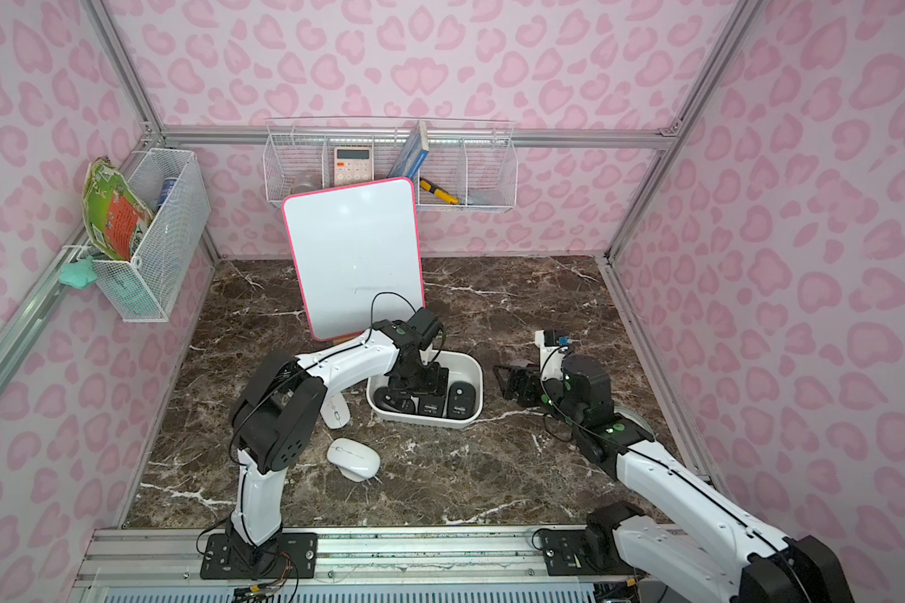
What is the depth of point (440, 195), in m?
1.00
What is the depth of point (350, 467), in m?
0.84
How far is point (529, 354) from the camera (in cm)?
102.0
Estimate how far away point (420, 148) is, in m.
0.86
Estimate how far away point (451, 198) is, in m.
0.99
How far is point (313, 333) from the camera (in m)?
0.98
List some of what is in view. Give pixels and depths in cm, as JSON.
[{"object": "white mesh side basket", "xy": [147, 288], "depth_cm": 74.7}, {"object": "blue book", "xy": [412, 156], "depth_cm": 89.2}, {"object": "yellow utility knife", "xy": [441, 194], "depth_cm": 100.1}, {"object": "green red snack bag", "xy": [115, 215], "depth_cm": 75.6}]
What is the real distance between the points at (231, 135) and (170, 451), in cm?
70.2
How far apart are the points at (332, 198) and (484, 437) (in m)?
0.59
